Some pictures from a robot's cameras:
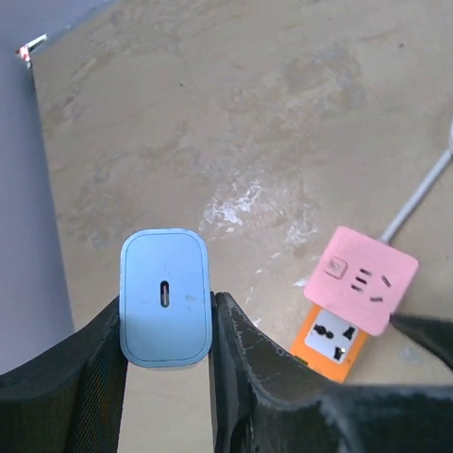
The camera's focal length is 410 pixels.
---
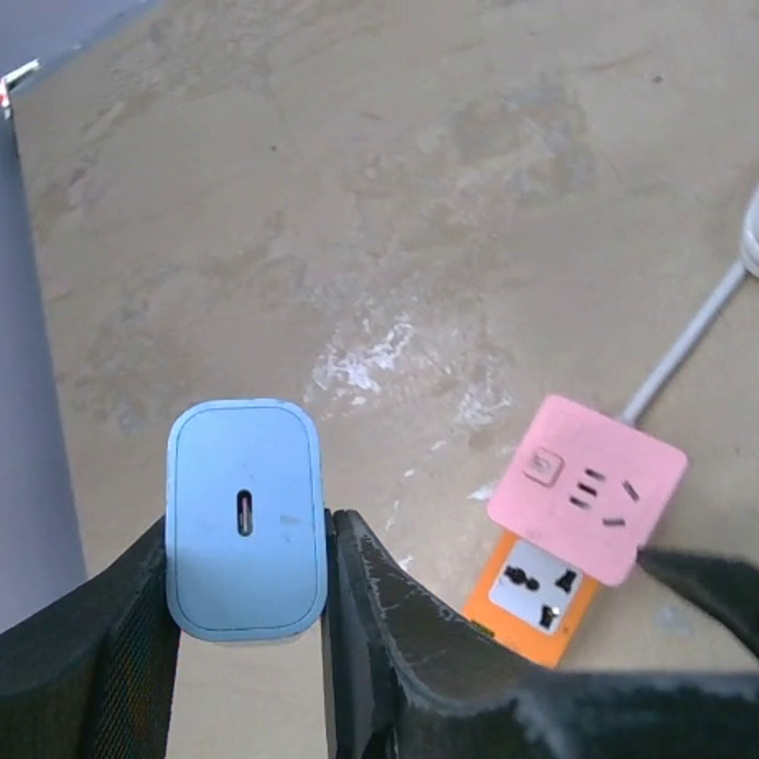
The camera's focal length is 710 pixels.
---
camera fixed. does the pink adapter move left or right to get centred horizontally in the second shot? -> left
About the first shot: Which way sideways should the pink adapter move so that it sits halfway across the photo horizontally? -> left
